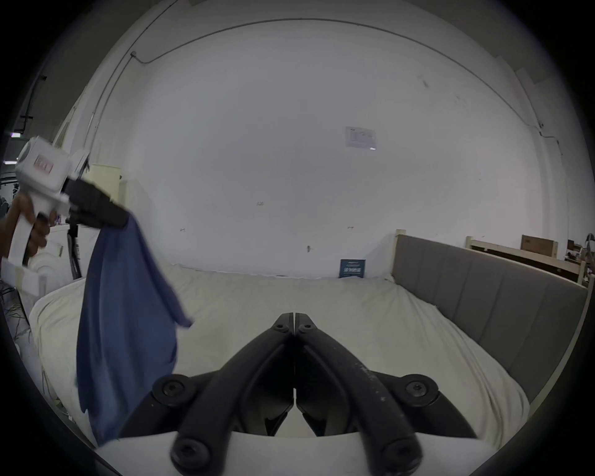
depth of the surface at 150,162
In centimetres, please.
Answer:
From the viewpoint of this photo, the surface at 150,162 is 113.3 centimetres away.
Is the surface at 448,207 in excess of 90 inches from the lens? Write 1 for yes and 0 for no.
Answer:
0
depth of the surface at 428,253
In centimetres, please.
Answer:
The distance from the camera to the surface at 428,253 is 68.9 centimetres.
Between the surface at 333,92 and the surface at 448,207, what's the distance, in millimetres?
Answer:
The straight-line distance between the surface at 333,92 and the surface at 448,207 is 1288 millimetres.
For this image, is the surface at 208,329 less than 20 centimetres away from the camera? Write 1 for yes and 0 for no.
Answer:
0
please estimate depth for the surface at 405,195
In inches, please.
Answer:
Looking through the camera, the surface at 405,195 is about 43.0 inches away.
